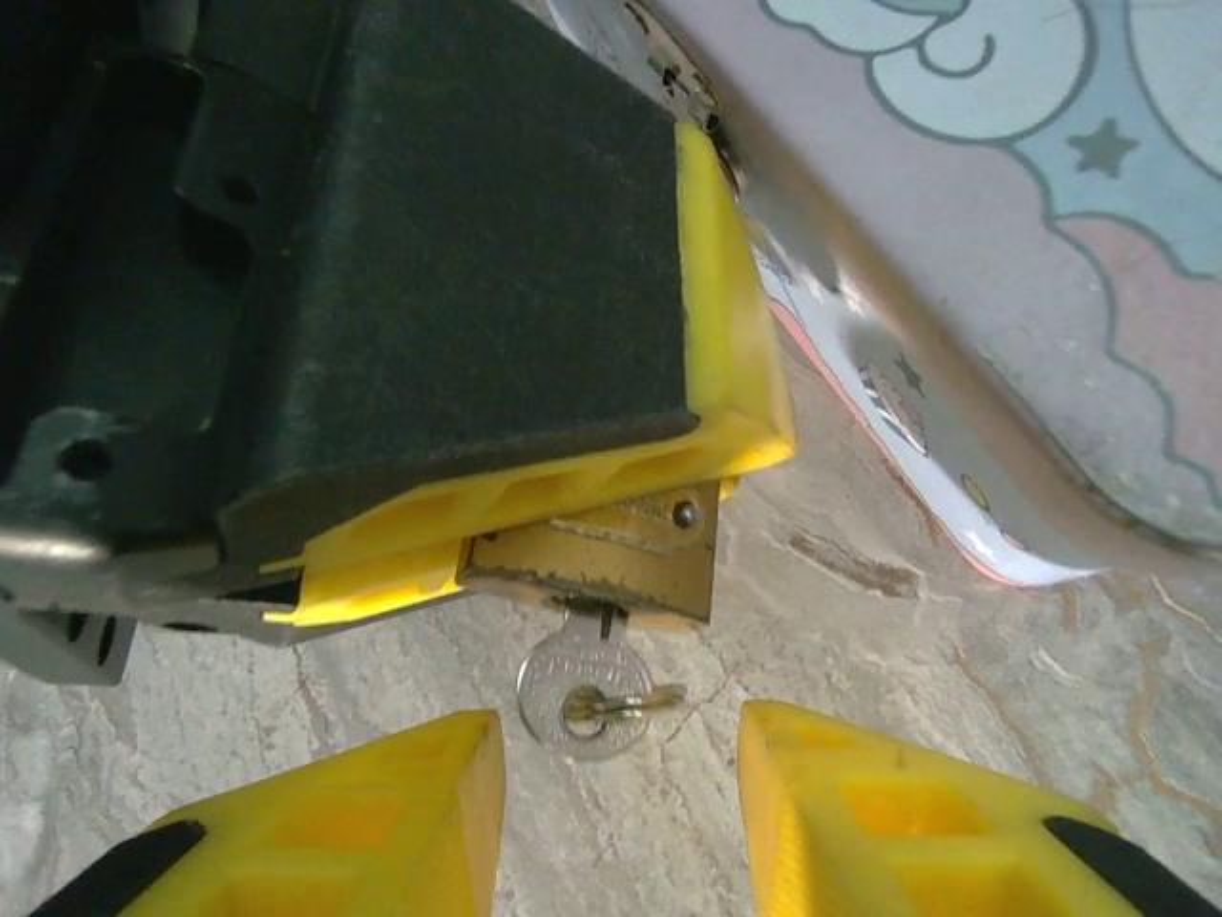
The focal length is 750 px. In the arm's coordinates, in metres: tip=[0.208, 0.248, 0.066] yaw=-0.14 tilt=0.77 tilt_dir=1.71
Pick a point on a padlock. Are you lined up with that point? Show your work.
Padlock: pixel (596, 562)
Going straight down, the gripper lands at: (691, 720)
Error right in the image ≈ 0.002 m
Error up in the image ≈ 0.020 m
Image right, in the arm's axes = (cos(yaw), sin(yaw)) = (cos(-0.14), sin(-0.14)) = (0.990, -0.140)
Image up, in the arm's axes = (-sin(yaw), cos(yaw)) = (0.140, 0.990)
Move = error right × image right + error up × image up = 0.002 × (0.990, -0.140) + 0.020 × (0.140, 0.990) = (0.005, 0.020) m
Goal = tip + move = (0.208, 0.248) + (0.005, 0.020) = (0.213, 0.268) m
Distance to move = √(0.005² + 0.020²) = 0.021 m
Lined up (within 0.02 m)? 0.021 ≥ 0.02, so no
